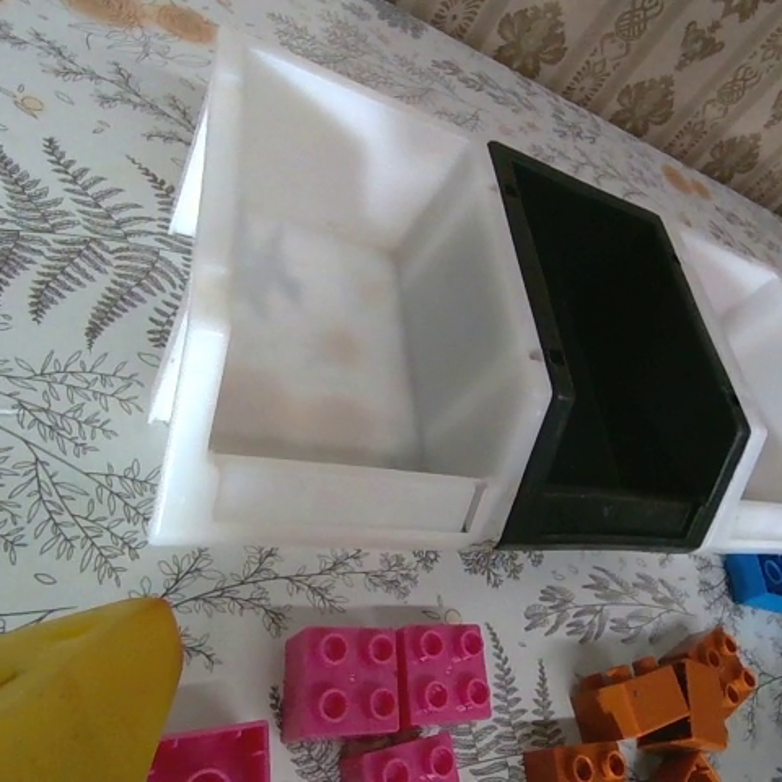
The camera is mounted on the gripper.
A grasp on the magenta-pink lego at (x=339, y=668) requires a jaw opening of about 35 mm.
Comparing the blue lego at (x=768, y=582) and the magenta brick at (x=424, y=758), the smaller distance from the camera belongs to the magenta brick.
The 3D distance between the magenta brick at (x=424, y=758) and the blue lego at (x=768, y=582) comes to 227 mm.
